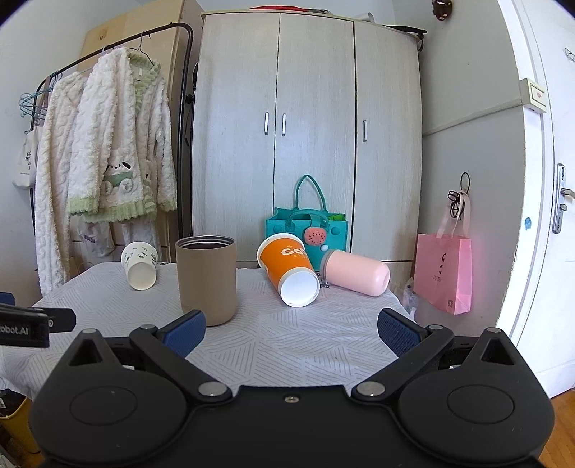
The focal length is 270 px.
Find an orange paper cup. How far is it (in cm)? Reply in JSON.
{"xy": [282, 255], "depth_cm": 42.3}
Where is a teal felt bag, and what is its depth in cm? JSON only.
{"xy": [294, 221], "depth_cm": 94.7}
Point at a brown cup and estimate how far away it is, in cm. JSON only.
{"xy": [204, 259], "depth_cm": 29.1}
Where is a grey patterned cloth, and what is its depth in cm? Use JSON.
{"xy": [328, 342], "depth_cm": 30.3}
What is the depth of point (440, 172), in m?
1.035
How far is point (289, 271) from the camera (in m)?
0.377
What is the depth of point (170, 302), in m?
0.371
